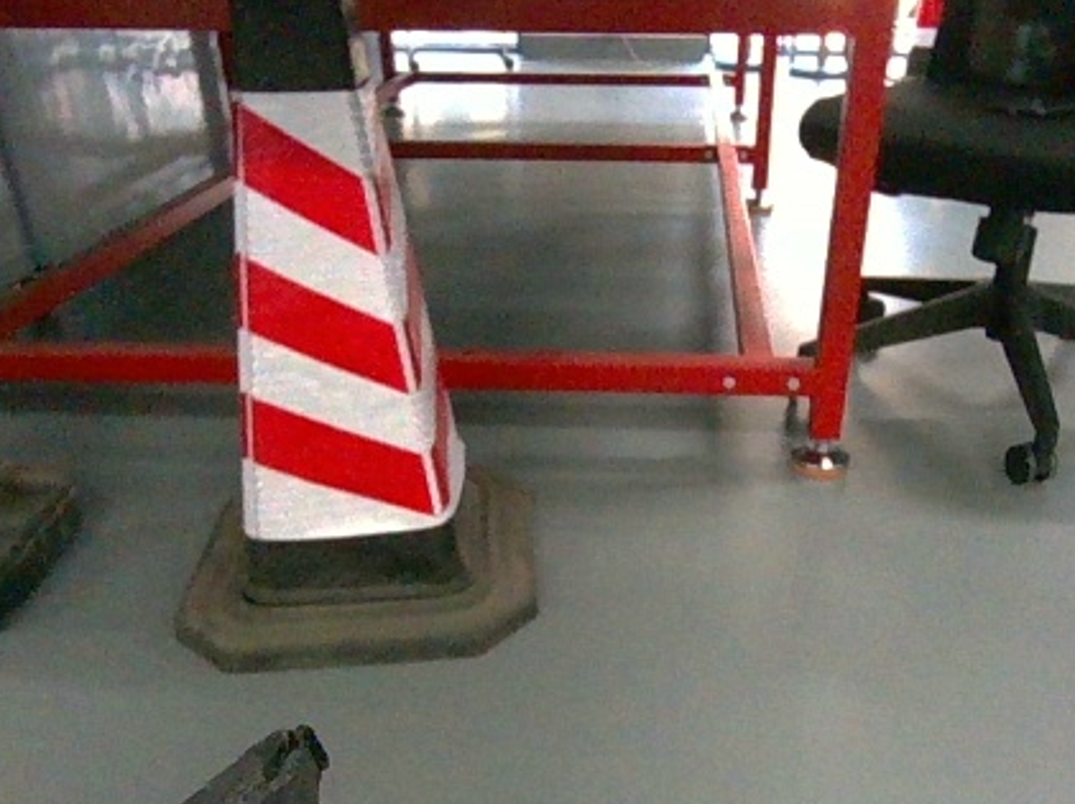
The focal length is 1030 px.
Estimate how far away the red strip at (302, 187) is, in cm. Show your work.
Physical size ≈ 5.4 cm
Edges: (290, 208), (323, 156)
Apparent size = √((323 − 290)² + (208 − 156)²) = 62 px
Depth = focal length × physical size ÷ apparent size = 1030 × 5.4 ÷ 62 = 89.7 cm
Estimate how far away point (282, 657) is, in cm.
100.7
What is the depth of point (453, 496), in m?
1.076
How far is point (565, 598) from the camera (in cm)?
112.0
